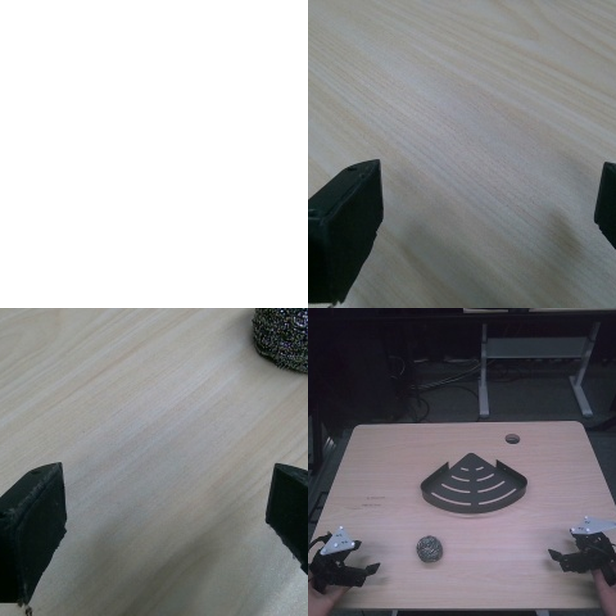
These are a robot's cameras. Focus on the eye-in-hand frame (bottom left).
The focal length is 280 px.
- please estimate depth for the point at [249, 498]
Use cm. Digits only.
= 13.7
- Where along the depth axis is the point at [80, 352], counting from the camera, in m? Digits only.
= 0.171
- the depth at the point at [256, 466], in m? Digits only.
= 0.143
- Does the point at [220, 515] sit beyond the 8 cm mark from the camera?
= yes
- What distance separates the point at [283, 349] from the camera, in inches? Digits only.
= 6.1
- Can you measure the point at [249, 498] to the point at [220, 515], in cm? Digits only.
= 1.7
